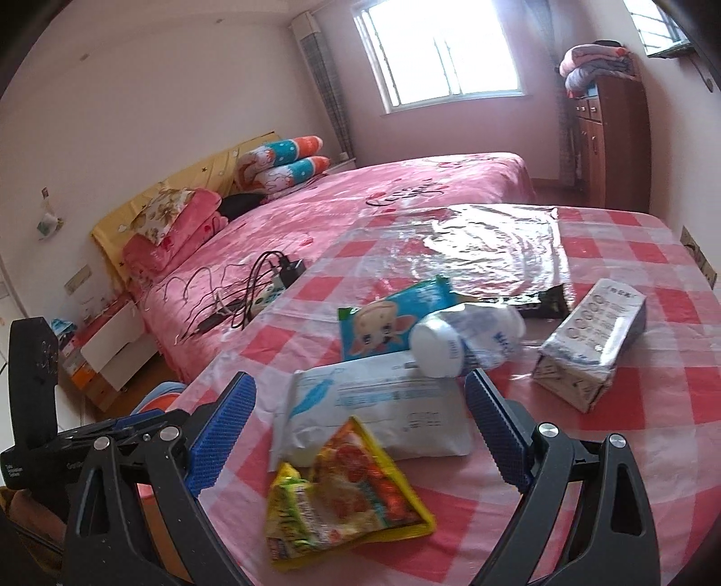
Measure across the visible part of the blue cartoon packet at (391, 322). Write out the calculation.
Real span: about 11.0 cm
Endpoints: (341, 339), (457, 301)
Span in the image = sqrt((457 - 341)^2 + (339 - 301)^2) = 122 px
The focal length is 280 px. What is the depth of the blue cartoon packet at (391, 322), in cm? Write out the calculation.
Depth = focal length * real span / span in the image = 280 * 11.0 / 122 = 25.2 cm
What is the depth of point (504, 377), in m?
0.180
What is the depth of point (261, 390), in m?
0.247
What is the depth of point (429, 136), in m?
2.328
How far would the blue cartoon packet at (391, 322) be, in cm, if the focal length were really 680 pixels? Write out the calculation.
Depth = focal length * real span / span in the image = 680 * 11.0 / 122 = 61.3 cm
